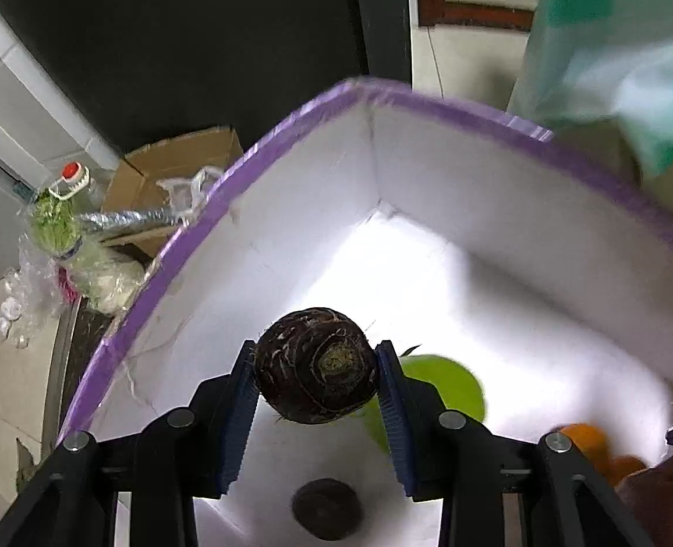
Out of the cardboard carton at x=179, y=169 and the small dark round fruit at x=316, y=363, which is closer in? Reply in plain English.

That would be the small dark round fruit.

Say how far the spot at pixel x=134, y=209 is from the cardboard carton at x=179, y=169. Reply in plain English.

Close to 12.6 cm.

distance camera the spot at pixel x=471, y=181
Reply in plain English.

The camera is 17.1 cm from the spot at pixel x=471, y=181.

